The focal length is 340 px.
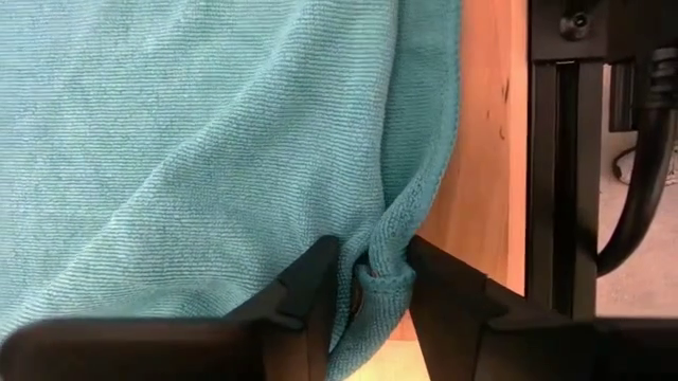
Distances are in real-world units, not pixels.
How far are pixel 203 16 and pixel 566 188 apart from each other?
115 millimetres

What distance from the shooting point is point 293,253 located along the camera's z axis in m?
0.102

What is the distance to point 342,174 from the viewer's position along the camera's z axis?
9.6cm

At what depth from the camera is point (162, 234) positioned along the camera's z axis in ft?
0.333

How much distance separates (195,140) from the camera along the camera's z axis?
0.100 m

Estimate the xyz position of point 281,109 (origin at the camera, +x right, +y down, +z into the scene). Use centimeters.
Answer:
(-1.7, -2.4, 9.7)

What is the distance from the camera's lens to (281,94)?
9.6 cm

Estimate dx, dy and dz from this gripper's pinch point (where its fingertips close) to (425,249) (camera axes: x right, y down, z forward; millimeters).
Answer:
(12, -4, -16)

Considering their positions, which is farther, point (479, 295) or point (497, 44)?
point (497, 44)

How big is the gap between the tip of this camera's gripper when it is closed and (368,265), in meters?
0.014

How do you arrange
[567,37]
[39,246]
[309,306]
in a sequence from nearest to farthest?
1. [309,306]
2. [567,37]
3. [39,246]

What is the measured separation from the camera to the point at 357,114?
0.094 meters

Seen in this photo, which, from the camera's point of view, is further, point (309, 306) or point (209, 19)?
point (209, 19)

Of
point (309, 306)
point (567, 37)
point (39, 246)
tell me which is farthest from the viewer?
point (39, 246)

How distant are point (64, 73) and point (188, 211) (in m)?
0.062

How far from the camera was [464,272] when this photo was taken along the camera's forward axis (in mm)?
78

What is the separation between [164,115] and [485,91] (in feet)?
0.312

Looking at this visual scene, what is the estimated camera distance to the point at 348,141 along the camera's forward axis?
0.313ft

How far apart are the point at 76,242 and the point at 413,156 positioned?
4.37 inches

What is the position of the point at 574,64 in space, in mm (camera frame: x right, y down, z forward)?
(60, -34, 88)

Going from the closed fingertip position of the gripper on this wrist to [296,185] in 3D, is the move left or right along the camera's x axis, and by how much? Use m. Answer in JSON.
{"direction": "left", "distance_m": 0.024}

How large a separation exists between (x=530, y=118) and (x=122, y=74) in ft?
0.401

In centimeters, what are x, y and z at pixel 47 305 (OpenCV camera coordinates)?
(-9.5, 3.6, 11.0)

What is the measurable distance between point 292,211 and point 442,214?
43mm

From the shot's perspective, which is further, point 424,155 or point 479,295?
point 424,155

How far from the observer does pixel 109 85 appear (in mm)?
108
